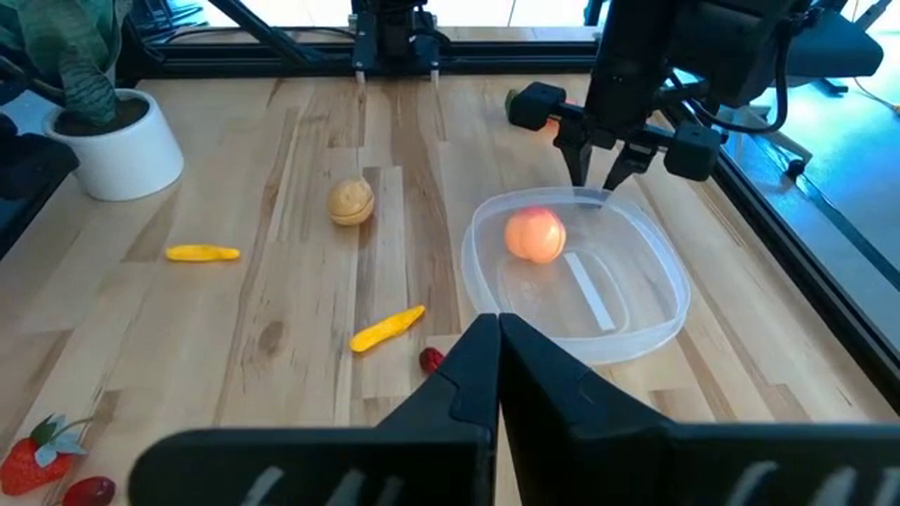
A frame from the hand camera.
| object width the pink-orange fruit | 0.06 metres. |
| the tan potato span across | 0.04 metres. |
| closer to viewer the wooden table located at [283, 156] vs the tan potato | The tan potato. |
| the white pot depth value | 0.42 metres. |
